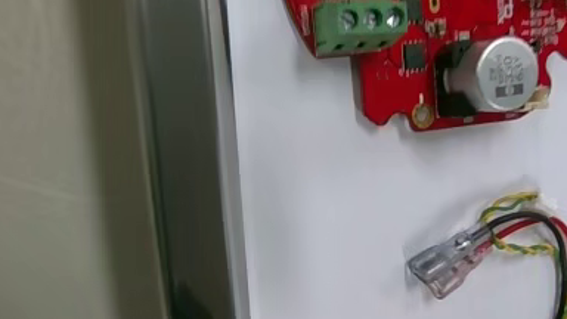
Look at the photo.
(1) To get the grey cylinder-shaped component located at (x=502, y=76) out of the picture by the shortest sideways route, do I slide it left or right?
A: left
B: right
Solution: B: right
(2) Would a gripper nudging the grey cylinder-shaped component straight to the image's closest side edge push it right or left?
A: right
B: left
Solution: A: right
